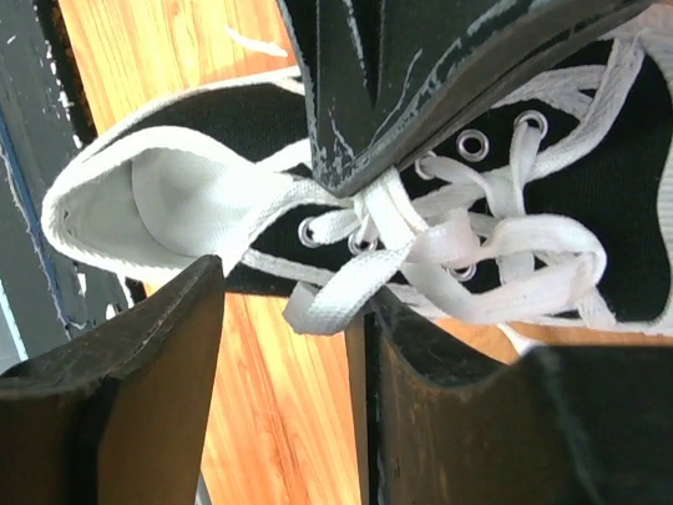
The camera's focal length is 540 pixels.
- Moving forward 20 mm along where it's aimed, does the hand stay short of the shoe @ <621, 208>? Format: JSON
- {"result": false}
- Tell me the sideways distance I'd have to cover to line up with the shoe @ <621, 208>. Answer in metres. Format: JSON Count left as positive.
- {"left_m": -0.090}
